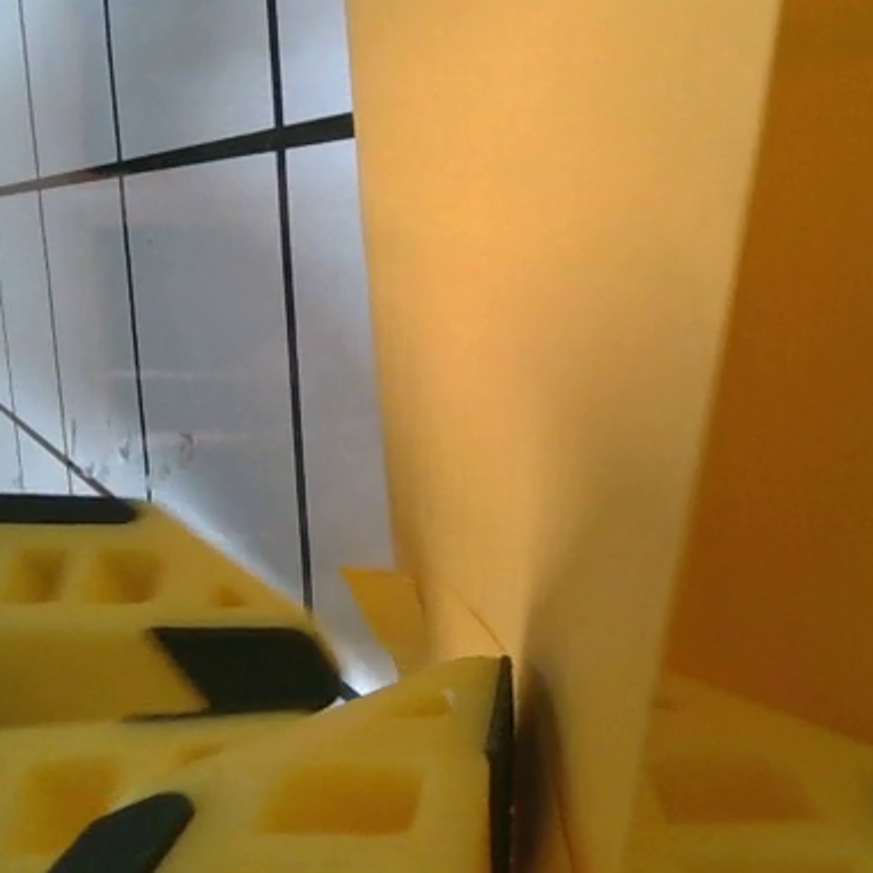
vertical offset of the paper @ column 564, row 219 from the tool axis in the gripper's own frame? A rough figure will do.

Move 5 cm up.

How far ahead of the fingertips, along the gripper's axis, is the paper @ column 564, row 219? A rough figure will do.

About 1 cm along the axis.

